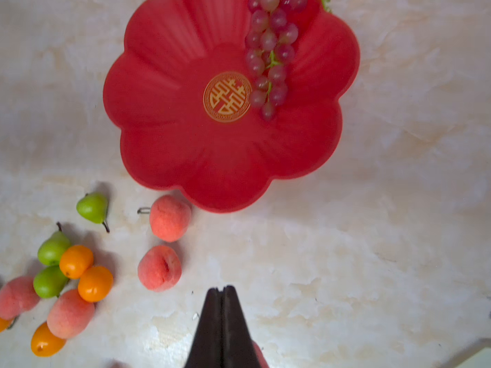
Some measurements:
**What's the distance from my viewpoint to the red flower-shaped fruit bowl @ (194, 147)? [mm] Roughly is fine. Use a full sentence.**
The camera is separated from the red flower-shaped fruit bowl @ (194, 147) by 273mm.

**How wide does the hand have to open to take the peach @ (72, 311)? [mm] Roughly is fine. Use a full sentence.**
The breadth of the peach @ (72, 311) is about 38mm.

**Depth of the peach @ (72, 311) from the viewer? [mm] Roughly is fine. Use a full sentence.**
Measured from the camera, the peach @ (72, 311) is 234mm away.

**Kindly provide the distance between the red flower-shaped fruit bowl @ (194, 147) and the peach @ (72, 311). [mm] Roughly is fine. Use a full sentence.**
The Euclidean distance from the red flower-shaped fruit bowl @ (194, 147) to the peach @ (72, 311) measures 201mm.

